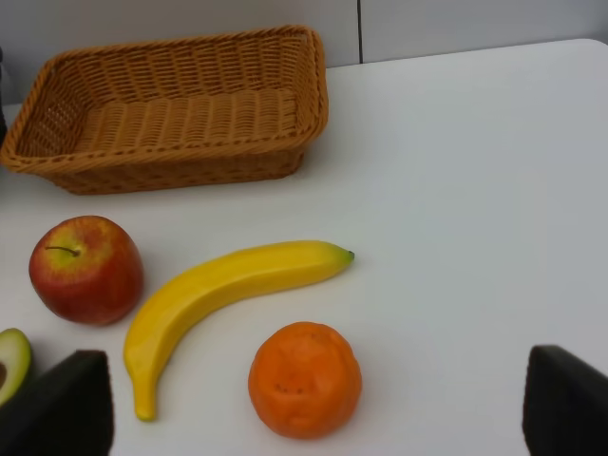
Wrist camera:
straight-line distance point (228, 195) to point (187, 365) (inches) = 7
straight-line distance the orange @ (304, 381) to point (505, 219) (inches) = 10
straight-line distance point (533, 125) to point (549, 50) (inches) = 5
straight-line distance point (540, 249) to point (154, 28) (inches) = 18
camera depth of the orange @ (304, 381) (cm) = 36
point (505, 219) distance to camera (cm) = 50
